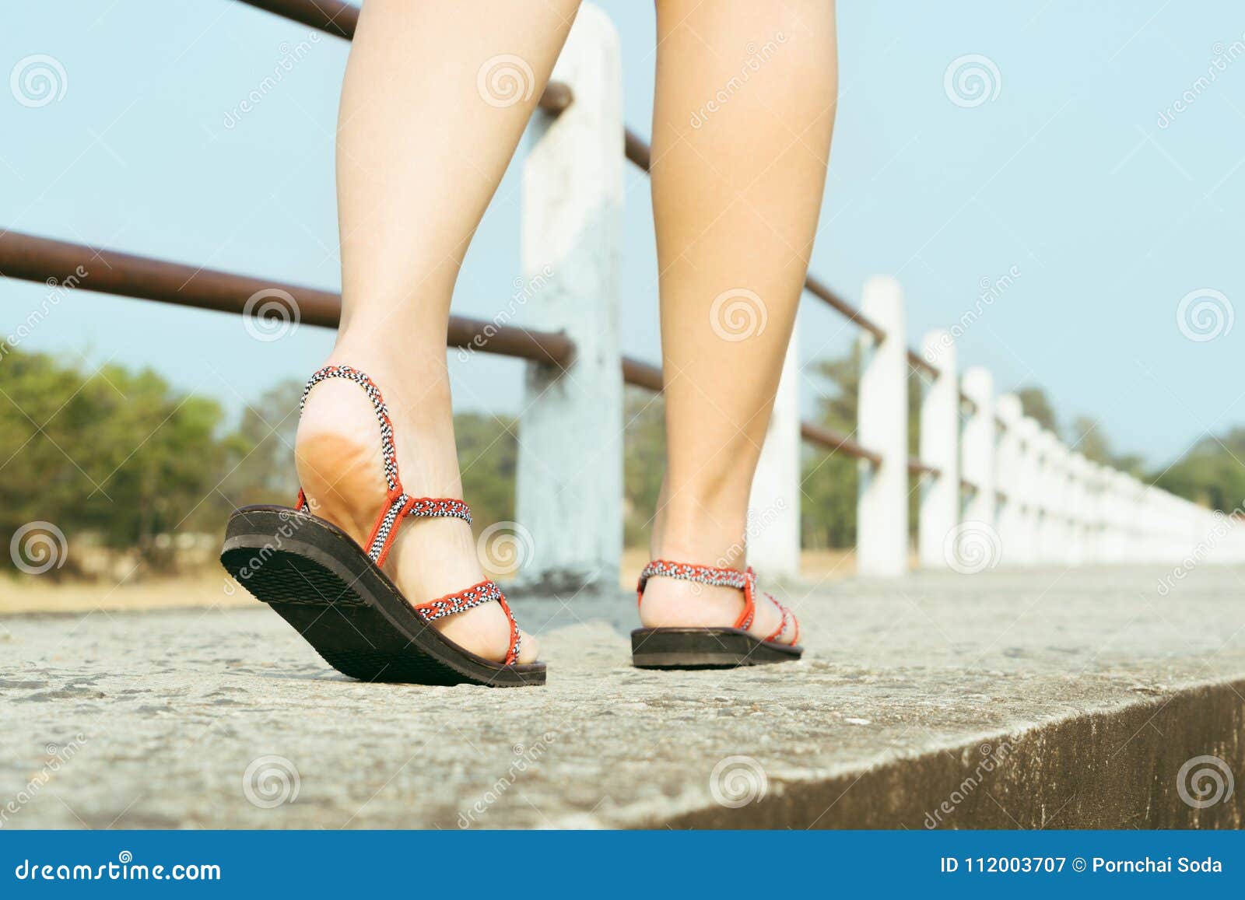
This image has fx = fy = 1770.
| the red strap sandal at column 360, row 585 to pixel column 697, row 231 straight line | 40.9 cm. |
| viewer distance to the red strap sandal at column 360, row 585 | 96.8 cm. |
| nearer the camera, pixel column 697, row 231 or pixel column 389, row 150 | Pixel column 389, row 150. |
